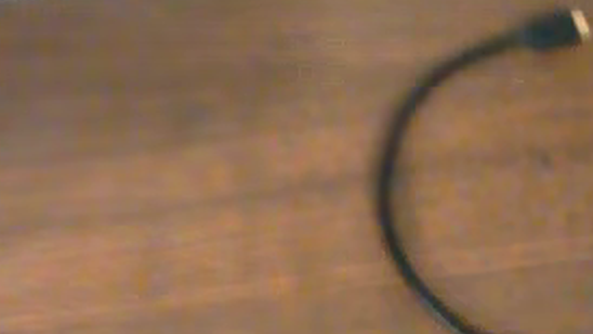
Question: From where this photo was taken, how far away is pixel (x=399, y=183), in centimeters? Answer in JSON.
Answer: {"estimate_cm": 29.4}

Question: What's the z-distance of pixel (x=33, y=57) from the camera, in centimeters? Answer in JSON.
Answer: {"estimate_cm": 32.8}

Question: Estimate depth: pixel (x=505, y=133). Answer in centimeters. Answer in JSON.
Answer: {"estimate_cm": 29.8}

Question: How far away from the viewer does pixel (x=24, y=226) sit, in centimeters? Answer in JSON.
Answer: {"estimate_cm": 30.2}

